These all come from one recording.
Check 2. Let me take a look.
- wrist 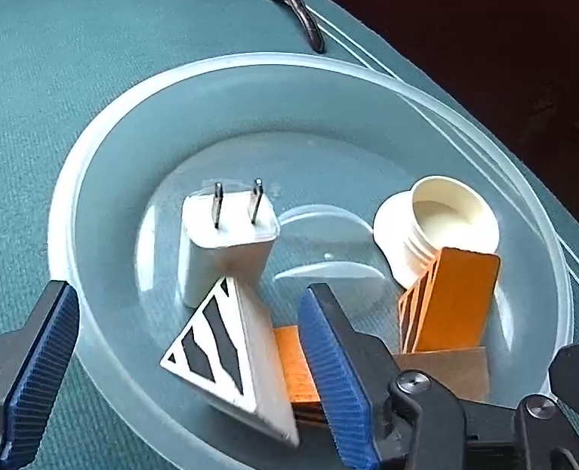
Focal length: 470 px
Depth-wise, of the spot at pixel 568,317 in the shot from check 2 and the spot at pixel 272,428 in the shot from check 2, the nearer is the spot at pixel 272,428 in the shot from check 2.
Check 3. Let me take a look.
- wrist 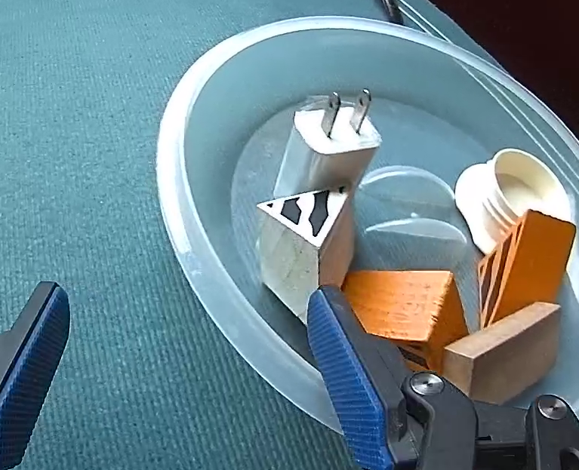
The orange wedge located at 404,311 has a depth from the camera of 15 cm.
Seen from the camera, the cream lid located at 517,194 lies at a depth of 22 cm.
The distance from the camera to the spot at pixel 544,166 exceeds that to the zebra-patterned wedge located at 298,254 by 6 cm.
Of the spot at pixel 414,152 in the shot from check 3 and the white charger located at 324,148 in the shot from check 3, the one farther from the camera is the spot at pixel 414,152 in the shot from check 3.
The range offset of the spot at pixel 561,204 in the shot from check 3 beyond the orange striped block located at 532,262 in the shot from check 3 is 4 cm.
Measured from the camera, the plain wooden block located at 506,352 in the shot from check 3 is 14 cm away.
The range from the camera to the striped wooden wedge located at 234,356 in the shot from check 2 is 13 cm.
